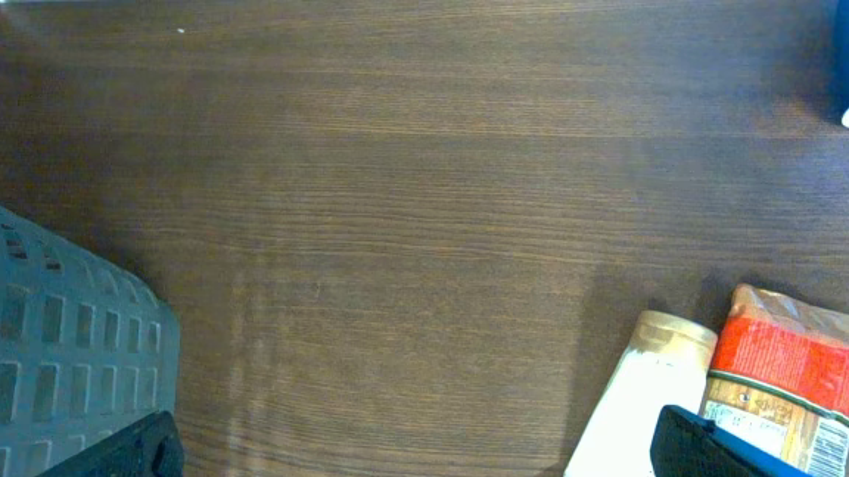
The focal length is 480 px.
[request] Relative to where the hand is now, is the grey basket at pixel x=62, y=331 left or right?
[reply] Left.
[request] How far should the end effector advance along its axis to be level with the grey basket at pixel x=62, y=331? Report lengths in inches.
[reply] About 5.2 inches.
